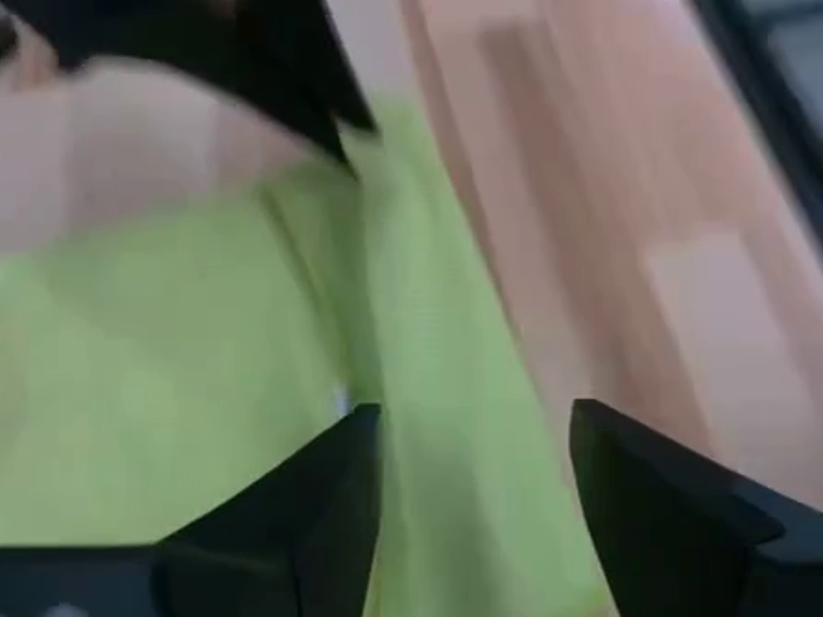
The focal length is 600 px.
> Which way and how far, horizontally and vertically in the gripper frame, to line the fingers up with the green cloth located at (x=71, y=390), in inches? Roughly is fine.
4 in to the left and 1 in down.
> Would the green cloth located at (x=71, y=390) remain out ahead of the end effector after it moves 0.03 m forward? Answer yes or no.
Yes.
